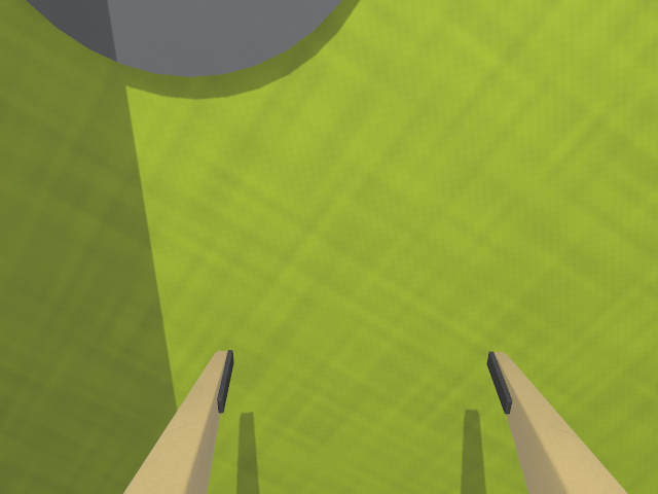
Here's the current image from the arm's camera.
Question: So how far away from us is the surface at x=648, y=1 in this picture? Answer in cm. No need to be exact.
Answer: approximately 14 cm

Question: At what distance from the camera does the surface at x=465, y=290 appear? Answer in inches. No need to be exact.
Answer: approximately 7 in

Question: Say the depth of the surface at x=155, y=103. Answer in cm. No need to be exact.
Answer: approximately 15 cm

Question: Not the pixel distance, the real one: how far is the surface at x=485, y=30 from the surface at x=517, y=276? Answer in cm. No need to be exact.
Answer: approximately 7 cm

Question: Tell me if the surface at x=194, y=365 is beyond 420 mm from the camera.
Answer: no

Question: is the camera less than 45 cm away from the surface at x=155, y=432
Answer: yes

